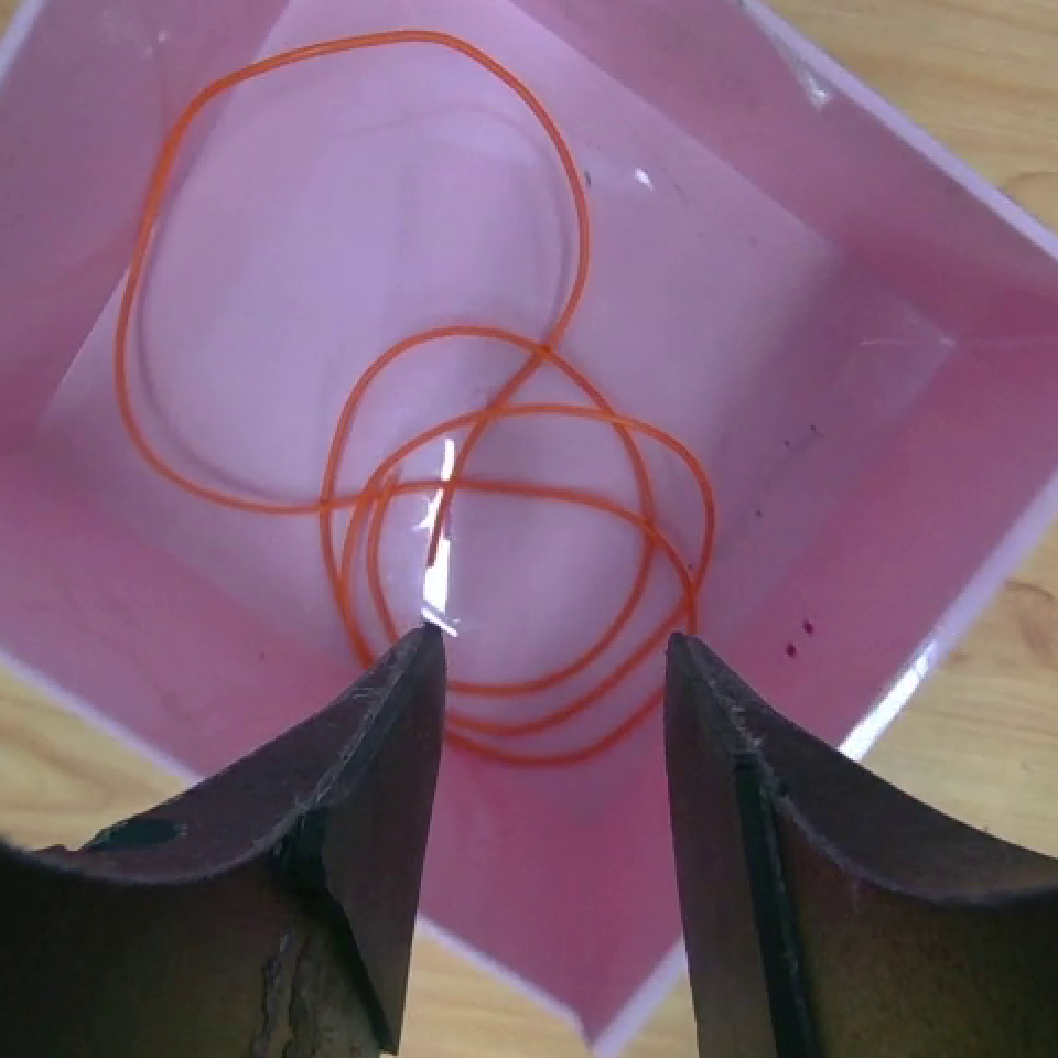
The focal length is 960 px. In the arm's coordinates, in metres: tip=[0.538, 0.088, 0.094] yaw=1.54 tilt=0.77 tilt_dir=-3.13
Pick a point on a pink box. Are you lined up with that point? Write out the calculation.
Pink box: pixel (898, 369)
Where the gripper would land if it went straight down: (564, 577)
Error right in the image ≈ 0.073 m
Error up in the image ≈ 0.048 m
Image right, in the arm's axes = (cos(yaw), sin(yaw)) = (cos(1.54), sin(1.54)) = (0.031, 1.000)
Image up, in the arm's axes = (-sin(yaw), cos(yaw)) = (-1.000, 0.031)
Move = error right × image right + error up × image up = 0.073 × (0.031, 1.000) + 0.048 × (-1.000, 0.031) = (-0.046, 0.074) m
New position = tip + move = (0.538, 0.088) + (-0.046, 0.074) = (0.492, 0.162) m
Distance to move = √((-0.046)² + 0.074²) = 0.087 m
Lined up (within 0.02 m)? 0.087 ≥ 0.02, so no
